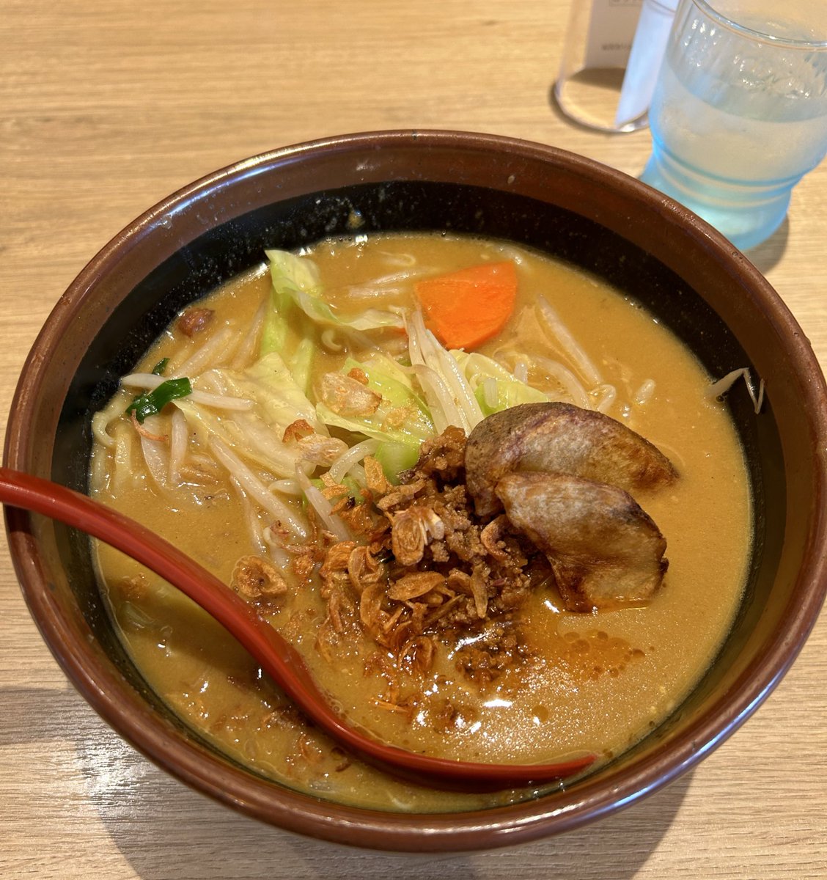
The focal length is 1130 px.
[request] is the sliced carrot at x=468, y=303 thinner than 0.7 inches across
[reply] no
[request] distance camera the sliced carrot at x=468, y=303
[reply] 13.1 inches
[request] length the green onion slice at x=159, y=397 please
[reply] 0.7 inches
